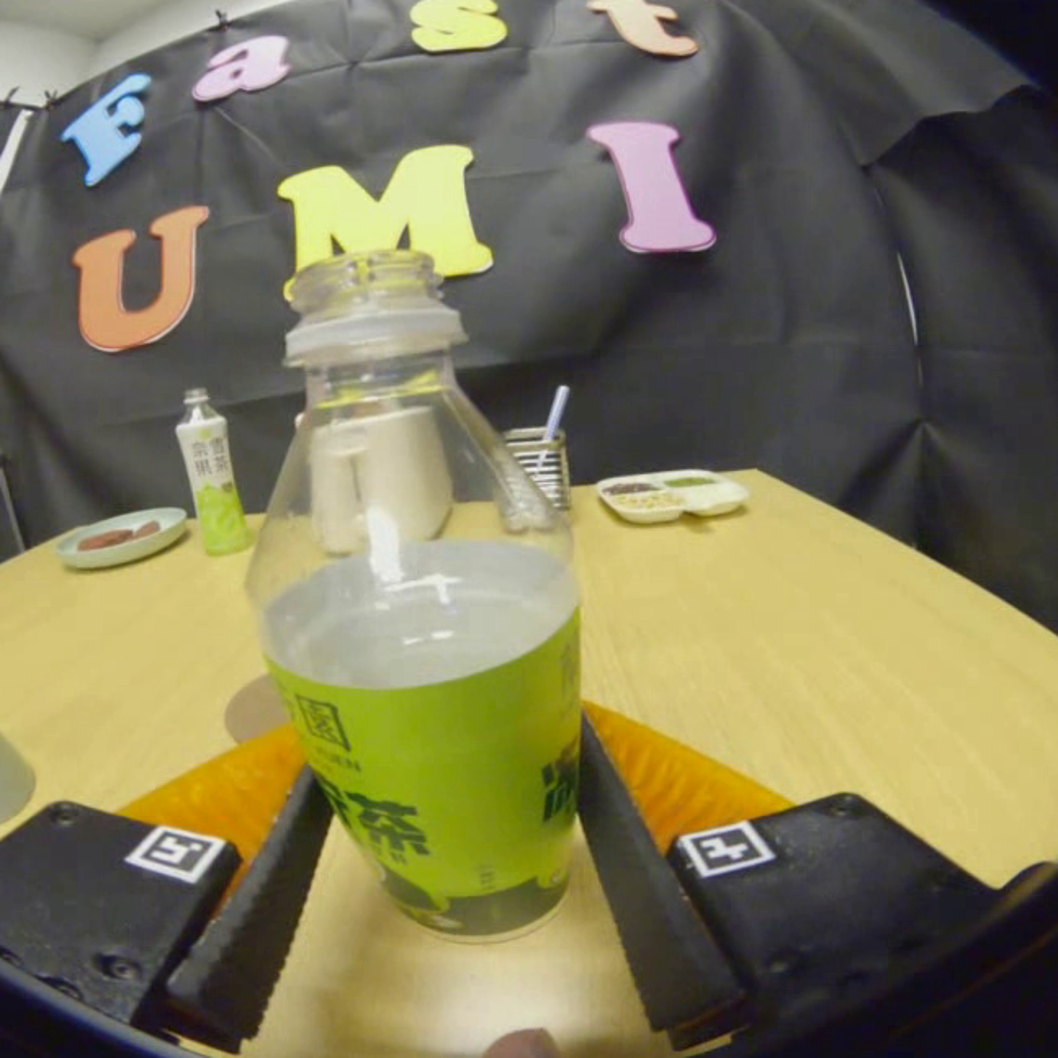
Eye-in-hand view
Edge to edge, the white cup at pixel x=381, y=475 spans 2.4 cm.
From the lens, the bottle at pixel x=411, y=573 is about 8.6 cm away.
